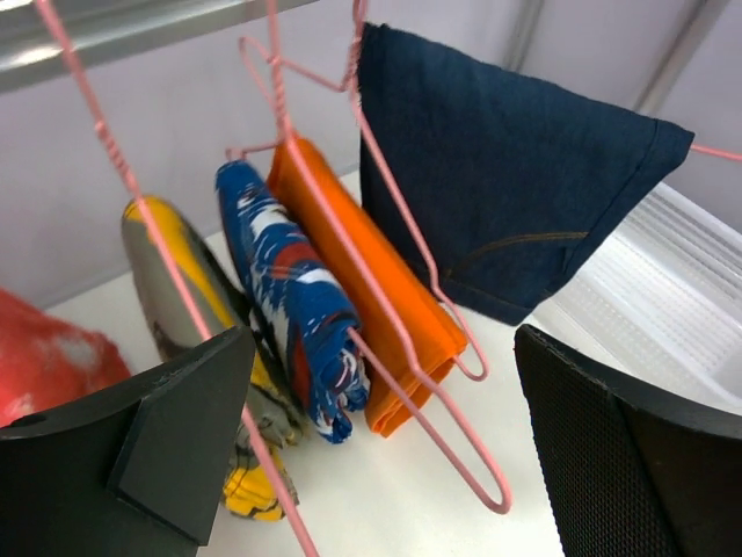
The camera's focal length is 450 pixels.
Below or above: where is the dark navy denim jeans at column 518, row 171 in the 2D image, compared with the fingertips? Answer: above
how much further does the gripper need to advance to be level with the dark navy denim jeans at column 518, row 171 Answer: 7.8 inches
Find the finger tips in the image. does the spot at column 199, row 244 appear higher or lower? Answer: higher
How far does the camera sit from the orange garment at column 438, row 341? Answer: 13.3 inches
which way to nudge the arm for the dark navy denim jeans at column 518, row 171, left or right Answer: right
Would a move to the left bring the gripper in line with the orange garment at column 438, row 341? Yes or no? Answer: no
